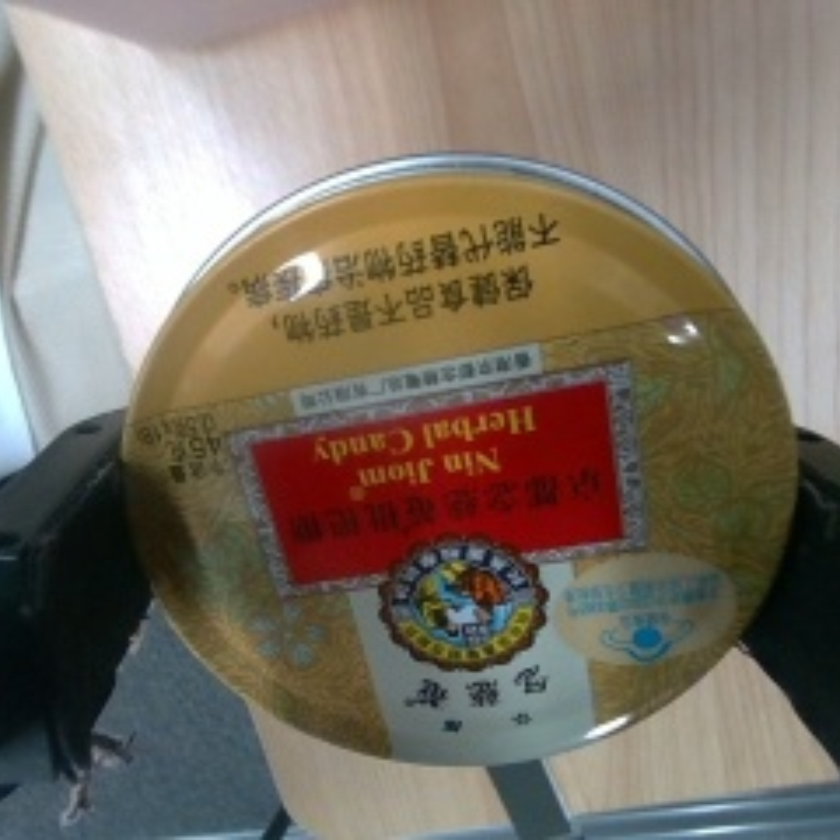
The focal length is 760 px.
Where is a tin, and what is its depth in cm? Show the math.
Pixel: (463, 432)
Opposite edges: (164, 607), (743, 318)
Apparent size = √((743 − 164)² + (607 − 318)²) = 647 px
Physical size ≈ 6.7 cm
Distance from the camera = focal length × physical size ÷ apparent size = 760 × 6.7 ÷ 647 = 7.9 cm
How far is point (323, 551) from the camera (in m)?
0.08
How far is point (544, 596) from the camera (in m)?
0.08
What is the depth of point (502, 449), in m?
0.08
